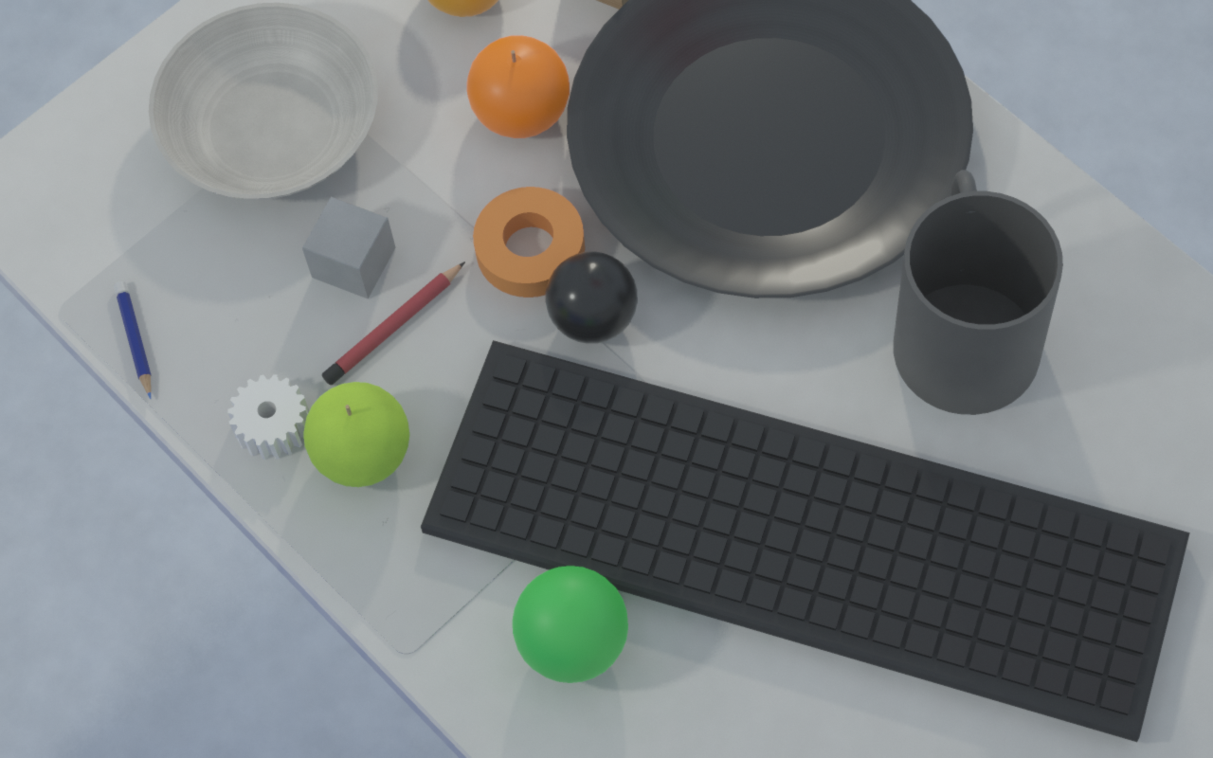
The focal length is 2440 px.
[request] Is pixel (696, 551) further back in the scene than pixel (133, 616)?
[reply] no
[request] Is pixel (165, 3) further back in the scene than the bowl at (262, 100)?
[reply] yes
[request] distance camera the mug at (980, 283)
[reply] approximately 151 cm
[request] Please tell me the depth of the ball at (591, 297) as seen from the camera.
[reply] approximately 147 cm
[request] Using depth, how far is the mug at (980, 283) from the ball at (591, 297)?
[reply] approximately 24 cm
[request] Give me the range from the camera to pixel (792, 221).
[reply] approximately 154 cm
